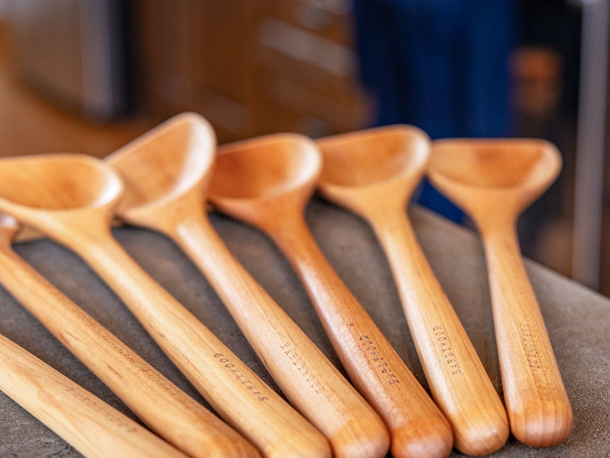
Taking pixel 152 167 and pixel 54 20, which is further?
pixel 54 20

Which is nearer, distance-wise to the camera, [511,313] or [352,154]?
[511,313]

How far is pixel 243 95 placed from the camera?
3139mm

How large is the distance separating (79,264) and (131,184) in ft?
0.25

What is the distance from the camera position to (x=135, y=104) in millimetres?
3729

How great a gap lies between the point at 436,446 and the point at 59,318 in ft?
0.67

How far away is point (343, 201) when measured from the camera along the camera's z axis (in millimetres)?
730

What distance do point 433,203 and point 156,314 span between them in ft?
5.02

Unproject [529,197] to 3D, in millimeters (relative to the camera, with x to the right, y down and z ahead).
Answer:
(139, -20, 720)

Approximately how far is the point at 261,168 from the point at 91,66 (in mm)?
2970

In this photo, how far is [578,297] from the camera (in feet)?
2.14

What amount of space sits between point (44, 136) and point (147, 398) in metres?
3.26

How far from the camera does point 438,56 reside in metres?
2.07

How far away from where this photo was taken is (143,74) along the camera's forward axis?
3.66 metres

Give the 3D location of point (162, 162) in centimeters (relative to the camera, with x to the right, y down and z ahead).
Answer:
(-9, -4, 75)

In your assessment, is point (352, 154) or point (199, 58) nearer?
point (352, 154)

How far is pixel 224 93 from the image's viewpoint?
3.23 m

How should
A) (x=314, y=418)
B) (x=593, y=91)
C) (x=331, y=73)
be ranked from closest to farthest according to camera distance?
(x=314, y=418) < (x=593, y=91) < (x=331, y=73)

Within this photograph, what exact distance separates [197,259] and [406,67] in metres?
1.58

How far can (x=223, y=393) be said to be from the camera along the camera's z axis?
50 centimetres

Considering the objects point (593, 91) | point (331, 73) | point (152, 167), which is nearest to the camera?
point (152, 167)

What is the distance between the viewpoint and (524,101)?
2207mm

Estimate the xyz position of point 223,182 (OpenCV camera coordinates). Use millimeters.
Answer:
(-53, -31, 750)
